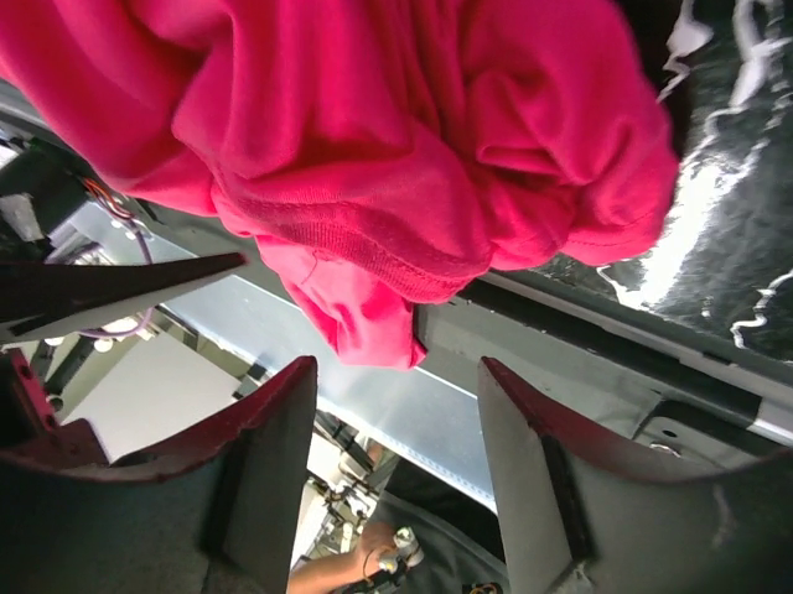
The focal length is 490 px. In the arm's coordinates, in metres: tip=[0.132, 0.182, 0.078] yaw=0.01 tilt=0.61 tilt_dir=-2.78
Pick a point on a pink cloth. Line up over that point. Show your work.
Pink cloth: pixel (400, 147)
Where the gripper would land: (503, 209)
Offset right in the picture ≈ -0.013 m
Offset up in the picture ≈ 0.060 m
Picture right, in the arm's axes = (cos(yaw), sin(yaw)) = (cos(0.01), sin(0.01)) = (1.000, 0.010)
Picture up, in the arm's axes = (-sin(yaw), cos(yaw)) = (-0.010, 1.000)
Move = offset right × picture right + offset up × picture up = -0.013 × (1.000, 0.010) + 0.060 × (-0.010, 1.000) = (-0.014, 0.060) m
Target = tip + move = (0.132, 0.182) + (-0.014, 0.060) = (0.118, 0.242) m
Distance to move = √((-0.014)² + 0.060²) = 0.062 m
Already lined up (within 0.02 m)? 0.062 ≥ 0.02, so no
